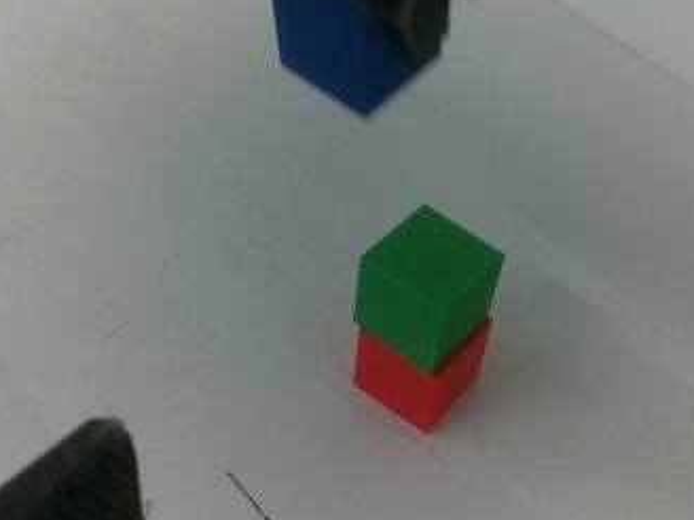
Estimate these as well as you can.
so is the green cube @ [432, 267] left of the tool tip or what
Nope.
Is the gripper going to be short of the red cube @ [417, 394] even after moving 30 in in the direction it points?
Nope.
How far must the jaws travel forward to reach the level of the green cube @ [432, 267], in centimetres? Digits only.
31
